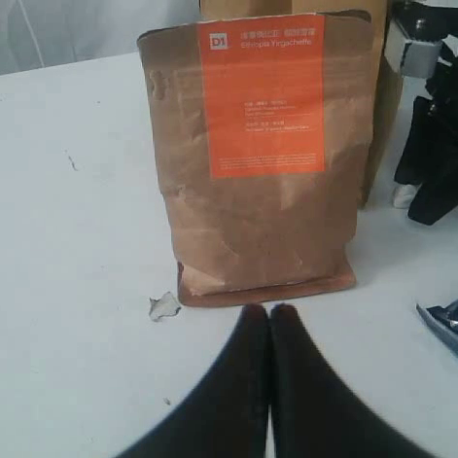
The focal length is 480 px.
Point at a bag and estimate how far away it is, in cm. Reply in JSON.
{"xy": [262, 101], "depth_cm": 24.3}
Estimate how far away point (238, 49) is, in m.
0.231
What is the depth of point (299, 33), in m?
0.230
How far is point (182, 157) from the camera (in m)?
0.253
